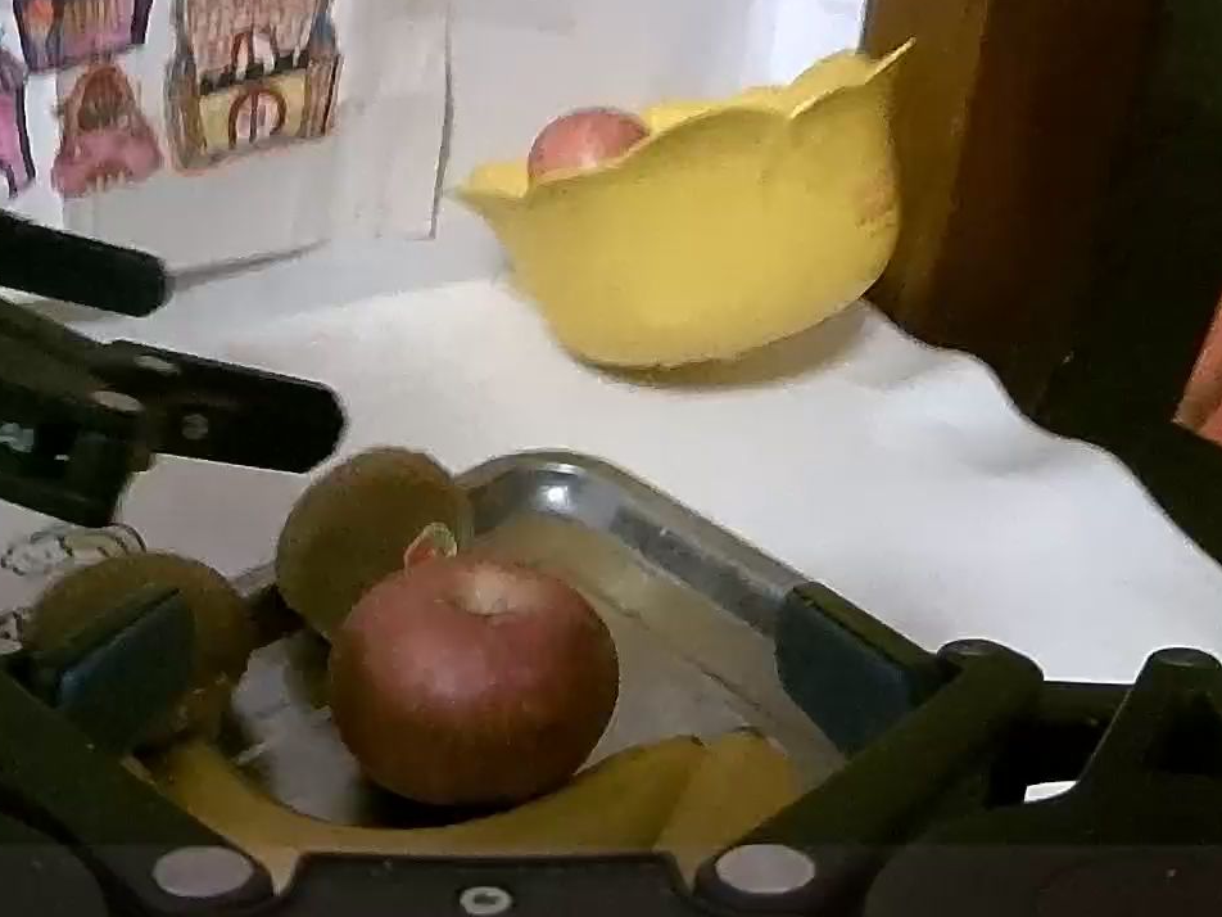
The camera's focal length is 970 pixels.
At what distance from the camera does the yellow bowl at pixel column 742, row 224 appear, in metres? 0.342m
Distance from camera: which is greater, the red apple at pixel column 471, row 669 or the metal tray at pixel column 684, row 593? the metal tray
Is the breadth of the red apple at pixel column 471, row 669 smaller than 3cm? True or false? false
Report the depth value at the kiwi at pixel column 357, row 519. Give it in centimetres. 27.9cm
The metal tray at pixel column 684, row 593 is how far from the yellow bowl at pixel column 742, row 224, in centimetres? 13.4cm
